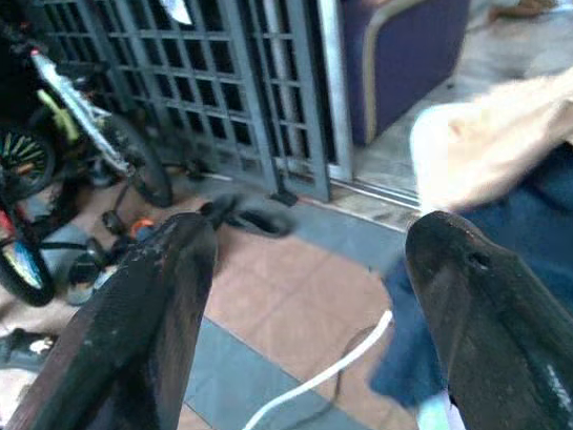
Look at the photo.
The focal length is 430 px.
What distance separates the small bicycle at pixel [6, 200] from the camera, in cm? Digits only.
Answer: 124.1
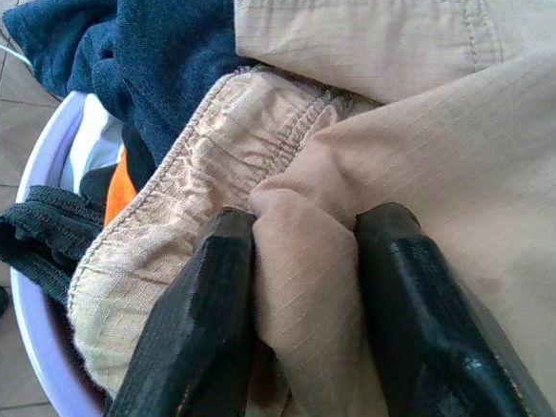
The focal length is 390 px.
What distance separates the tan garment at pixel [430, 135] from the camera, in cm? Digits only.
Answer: 9.8
